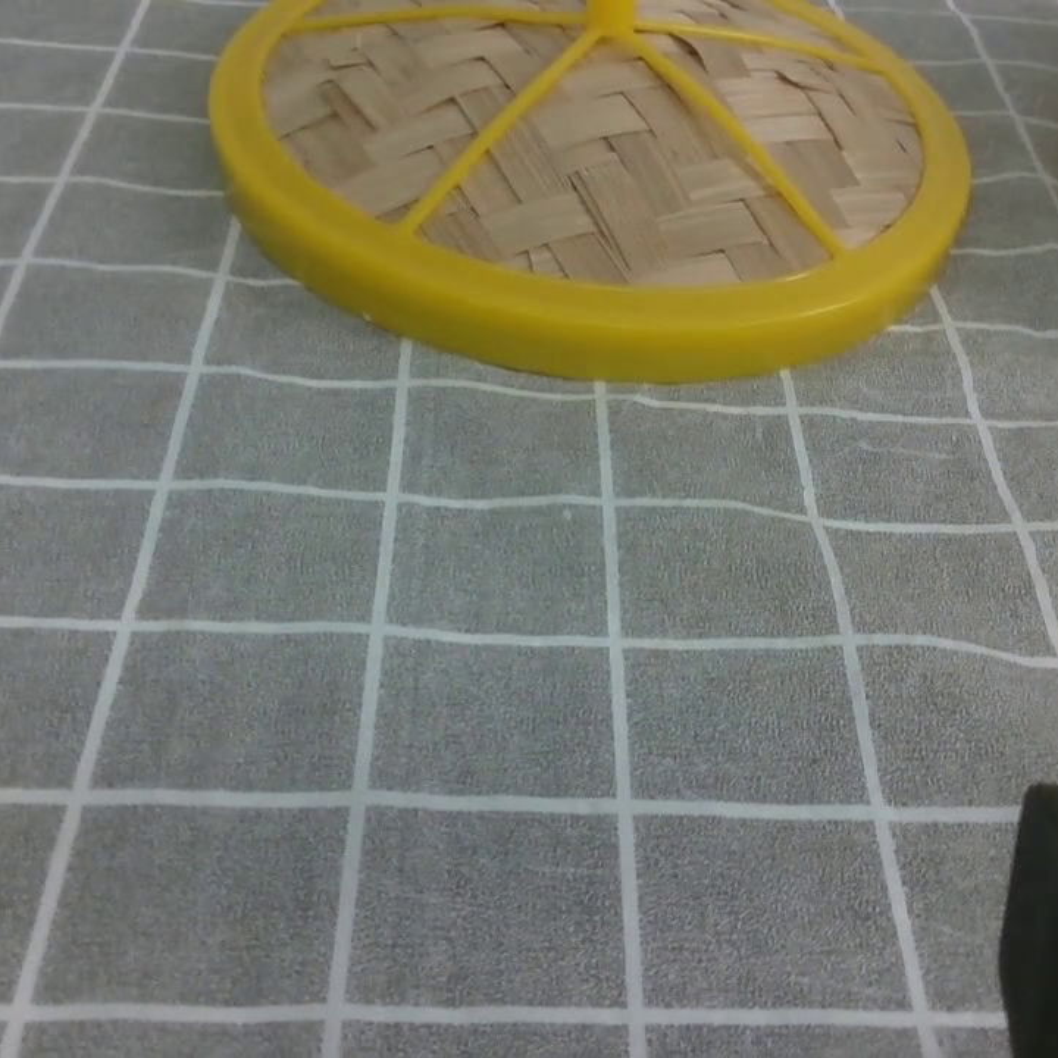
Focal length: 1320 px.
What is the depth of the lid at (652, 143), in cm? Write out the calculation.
True span ~ 18.3 cm
Edge pixels: (282, 143), (920, 143)
Span in the image = 920 - 282 = 638 px
Distance = focal length * true span / span in the image = 1320 * 18.3 / 638 = 37.9 cm
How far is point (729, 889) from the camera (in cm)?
22.8
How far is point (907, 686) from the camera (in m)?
0.265
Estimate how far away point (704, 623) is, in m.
0.270
